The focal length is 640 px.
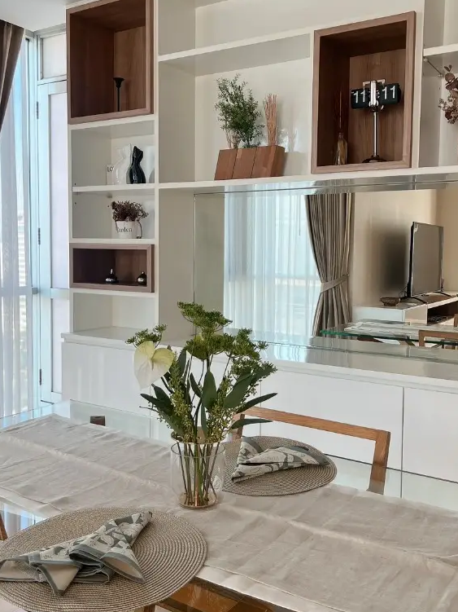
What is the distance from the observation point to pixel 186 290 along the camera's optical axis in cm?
337

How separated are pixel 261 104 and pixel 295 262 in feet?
2.60

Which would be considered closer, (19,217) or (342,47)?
(342,47)

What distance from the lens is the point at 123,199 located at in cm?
355

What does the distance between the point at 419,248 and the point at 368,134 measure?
550 millimetres

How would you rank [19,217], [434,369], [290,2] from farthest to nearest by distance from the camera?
[19,217]
[290,2]
[434,369]

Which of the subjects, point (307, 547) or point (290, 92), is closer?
point (307, 547)

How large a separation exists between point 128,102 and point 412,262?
1768mm

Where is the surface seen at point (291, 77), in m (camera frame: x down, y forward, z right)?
(-1.09, 3.03, 0.30)

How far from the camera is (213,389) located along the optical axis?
53.7 inches

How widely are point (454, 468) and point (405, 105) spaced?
1.37 m

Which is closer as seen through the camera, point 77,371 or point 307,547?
point 307,547

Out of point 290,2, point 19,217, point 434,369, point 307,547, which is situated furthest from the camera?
point 19,217

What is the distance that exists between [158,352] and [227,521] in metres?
0.39

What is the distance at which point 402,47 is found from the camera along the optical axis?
2.72 m

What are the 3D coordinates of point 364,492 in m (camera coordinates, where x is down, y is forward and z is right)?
(0.44, 1.53, 0.32)

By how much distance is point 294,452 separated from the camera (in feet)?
5.49

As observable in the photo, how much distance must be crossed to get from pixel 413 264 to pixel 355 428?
1141 millimetres

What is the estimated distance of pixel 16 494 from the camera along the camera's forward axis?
1.50 meters

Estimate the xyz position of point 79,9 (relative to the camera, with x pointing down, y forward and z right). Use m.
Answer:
(-1.52, 3.25, -0.77)

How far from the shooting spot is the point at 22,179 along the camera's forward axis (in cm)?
390

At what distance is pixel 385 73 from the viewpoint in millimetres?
2776

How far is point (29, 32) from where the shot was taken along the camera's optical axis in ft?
12.7
